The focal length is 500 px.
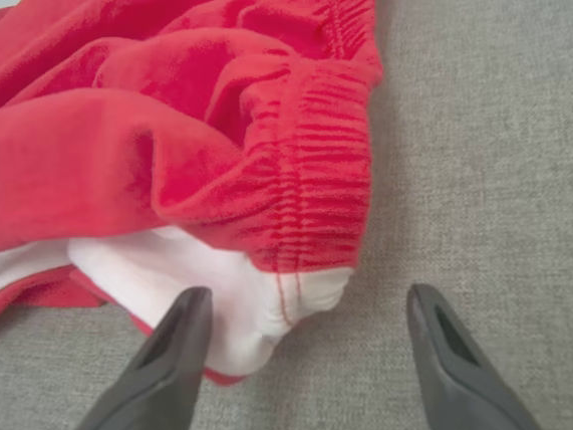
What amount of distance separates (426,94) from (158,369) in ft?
0.363

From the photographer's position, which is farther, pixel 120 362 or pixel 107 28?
pixel 107 28

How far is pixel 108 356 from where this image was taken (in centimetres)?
14.9

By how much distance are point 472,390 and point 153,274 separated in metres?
0.079

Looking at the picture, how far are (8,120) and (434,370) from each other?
12.3cm

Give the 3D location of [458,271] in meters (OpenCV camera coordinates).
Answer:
(0.041, 0.013, 0.114)

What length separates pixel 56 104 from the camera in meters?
0.126

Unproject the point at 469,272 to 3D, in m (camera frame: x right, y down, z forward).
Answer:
(0.043, 0.014, 0.112)

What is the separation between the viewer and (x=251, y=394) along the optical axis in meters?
0.121

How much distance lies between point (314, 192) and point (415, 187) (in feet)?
0.154

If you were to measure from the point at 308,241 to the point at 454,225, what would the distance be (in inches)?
1.82

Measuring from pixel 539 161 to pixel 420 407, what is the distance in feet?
0.220

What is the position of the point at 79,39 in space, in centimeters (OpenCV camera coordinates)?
(-9.0, -7.7, 22.7)

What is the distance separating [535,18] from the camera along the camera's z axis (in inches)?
5.78

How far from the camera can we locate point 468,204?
0.121 m

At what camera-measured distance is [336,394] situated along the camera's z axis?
11.2 cm

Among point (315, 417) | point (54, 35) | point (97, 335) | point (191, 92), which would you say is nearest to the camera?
point (315, 417)

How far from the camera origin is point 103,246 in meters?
0.130

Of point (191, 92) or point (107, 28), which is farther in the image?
point (107, 28)

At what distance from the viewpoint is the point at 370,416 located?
10.6cm

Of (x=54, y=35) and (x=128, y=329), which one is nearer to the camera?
(x=128, y=329)

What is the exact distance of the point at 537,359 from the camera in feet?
0.316

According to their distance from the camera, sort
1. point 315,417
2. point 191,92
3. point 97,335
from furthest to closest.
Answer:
point 97,335, point 191,92, point 315,417
